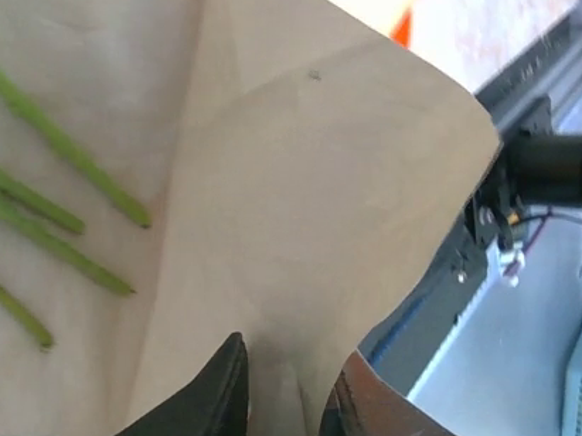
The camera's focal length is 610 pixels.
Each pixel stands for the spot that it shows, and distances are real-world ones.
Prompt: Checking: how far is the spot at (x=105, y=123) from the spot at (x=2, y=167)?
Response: 36 mm

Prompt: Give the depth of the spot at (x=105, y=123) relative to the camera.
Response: 201 mm

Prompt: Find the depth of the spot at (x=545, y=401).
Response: 753 mm

